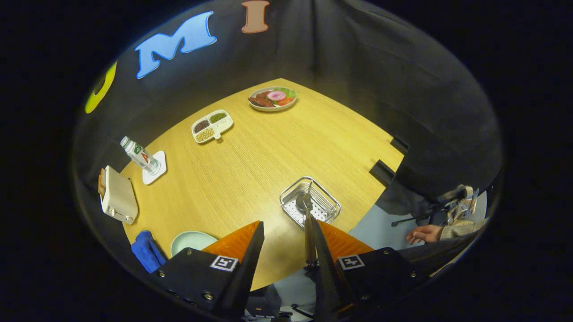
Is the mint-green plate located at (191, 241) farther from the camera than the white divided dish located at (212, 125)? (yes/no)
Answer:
no
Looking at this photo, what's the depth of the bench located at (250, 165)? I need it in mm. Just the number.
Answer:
392
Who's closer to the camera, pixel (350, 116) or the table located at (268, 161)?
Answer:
table located at (268, 161)
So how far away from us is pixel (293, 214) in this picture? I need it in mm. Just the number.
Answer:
309
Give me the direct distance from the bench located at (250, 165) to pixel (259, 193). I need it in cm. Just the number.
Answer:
9.9
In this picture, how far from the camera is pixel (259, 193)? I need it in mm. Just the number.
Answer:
342
